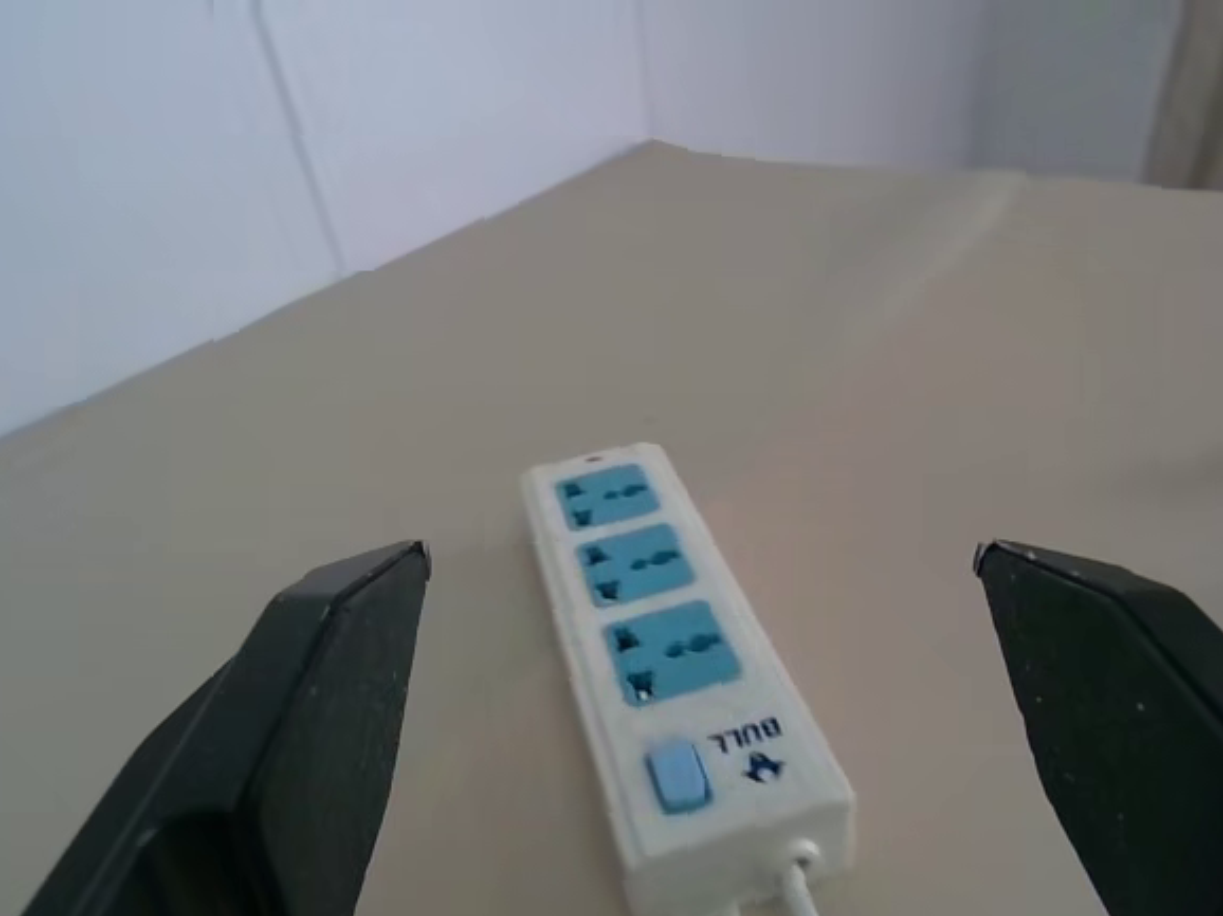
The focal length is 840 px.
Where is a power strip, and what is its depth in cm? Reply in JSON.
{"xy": [731, 802], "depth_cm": 19.5}
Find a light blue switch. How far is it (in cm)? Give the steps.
Pixel: (678, 773)
Endpoints: (668, 744), (690, 810)
Apparent size = √((690 − 668)² + (810 − 744)²) = 70 px
Actual size ≈ 1.7 cm
Depth = focal length × actual size / apparent size = 840 × 1.7 / 70 = 20.4 cm
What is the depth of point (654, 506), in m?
0.294
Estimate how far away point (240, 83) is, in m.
0.537
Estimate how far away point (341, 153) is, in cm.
60.4
